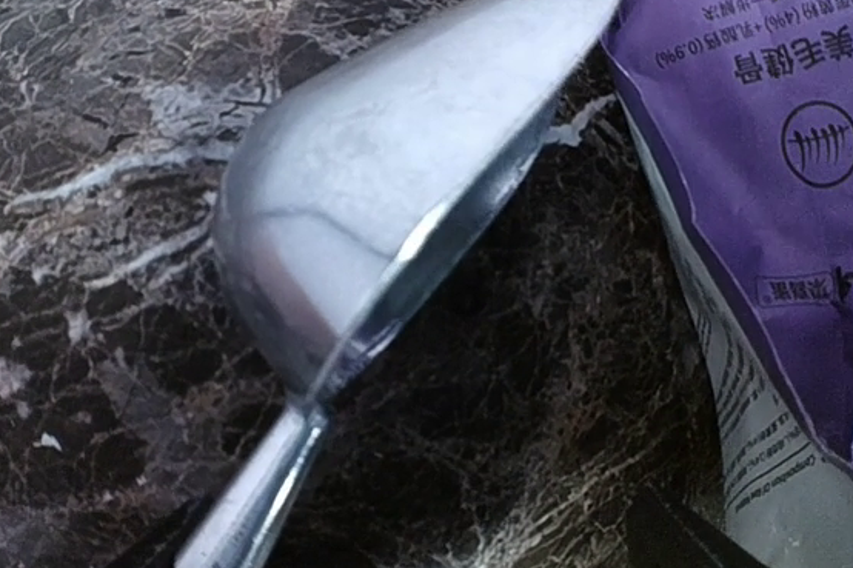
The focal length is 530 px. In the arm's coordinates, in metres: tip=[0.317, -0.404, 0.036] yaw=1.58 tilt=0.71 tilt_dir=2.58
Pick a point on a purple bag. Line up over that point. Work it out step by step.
Purple bag: pixel (753, 46)
Spot straight below the gripper: (388, 501)
Error right in the image ≈ 0.079 m
Error up in the image ≈ 0.107 m
Image right, in the arm's axes = (cos(yaw), sin(yaw)) = (cos(1.58), sin(1.58)) = (-0.009, 1.000)
Image up, in the arm's axes = (-sin(yaw), cos(yaw)) = (-1.000, -0.009)
Move = error right · image right + error up · image up = 0.079 · (-0.009, 1.000) + 0.107 · (-1.000, -0.009) = (-0.108, 0.078) m
Target = tip + move = (0.317, -0.404) + (-0.108, 0.078) = (0.209, -0.326) m
Length of the move = √((-0.108)² + 0.078²) = 0.133 m
Lined up already (within 0.02 m)? 0.133 ≥ 0.02, so no
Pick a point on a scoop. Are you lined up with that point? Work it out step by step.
Scoop: pixel (365, 182)
Spot straight below the gripper: (388, 501)
Error right in the image ≈ -0.023 m
Error up in the image ≈ 0.057 m
Image right, in the arm's axes = (cos(yaw), sin(yaw)) = (cos(1.58), sin(1.58)) = (-0.009, 1.000)
Image up, in the arm's axes = (-sin(yaw), cos(yaw)) = (-1.000, -0.009)
Move = error right · image right + error up · image up = -0.023 · (-0.009, 1.000) + 0.057 · (-1.000, -0.009) = (-0.057, -0.024) m
Target = tip + move = (0.317, -0.404) + (-0.057, -0.024) = (0.260, -0.428) m
Length of the move = √((-0.057)² + (-0.024)²) = 0.062 m
Lined up (within 0.02 m)? 0.062 ≥ 0.02, so no
